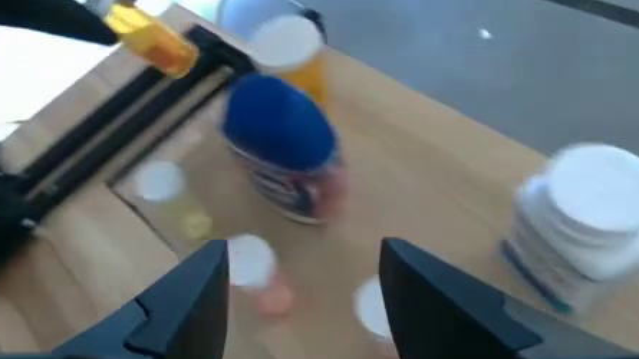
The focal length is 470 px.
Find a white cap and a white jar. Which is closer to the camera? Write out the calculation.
White cap: at (285, 42), depth ≈ 29.3 cm
White jar: at (592, 210), depth ≈ 17.3 cm
Compare the depths: 17.3 < 29.3
Closer to the camera: white jar
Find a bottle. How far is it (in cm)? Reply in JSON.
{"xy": [279, 132], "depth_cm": 22.7}
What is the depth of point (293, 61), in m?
0.285
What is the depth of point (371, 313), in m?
0.195
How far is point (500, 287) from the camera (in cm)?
24.4
